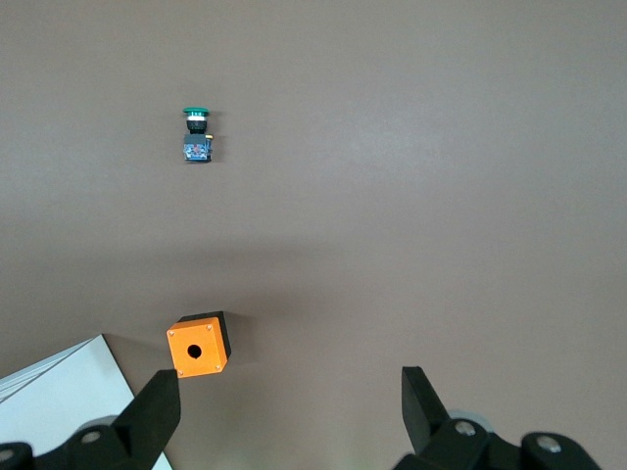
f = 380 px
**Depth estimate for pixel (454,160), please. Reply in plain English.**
Estimated at 586 millimetres.

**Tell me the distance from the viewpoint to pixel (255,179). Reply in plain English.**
Somewhere near 598 millimetres.

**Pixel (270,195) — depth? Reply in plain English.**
I'd say 600 millimetres.

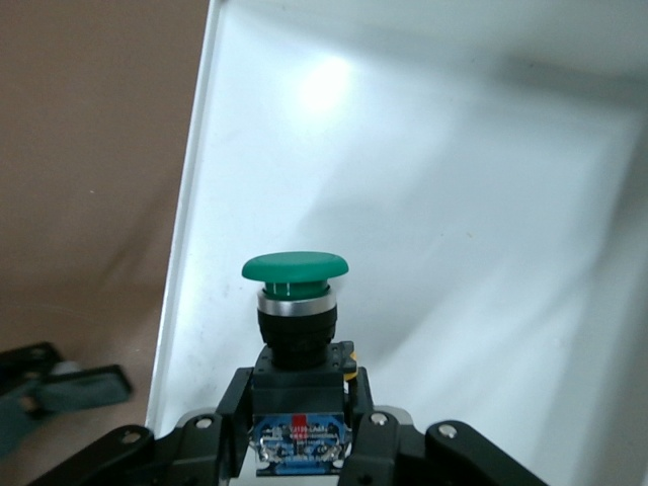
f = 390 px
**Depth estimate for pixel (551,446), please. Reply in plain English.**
Estimated at 246 millimetres.

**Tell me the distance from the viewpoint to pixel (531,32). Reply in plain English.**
Somewhere near 207 millimetres.

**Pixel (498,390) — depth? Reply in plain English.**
I'd say 245 millimetres.

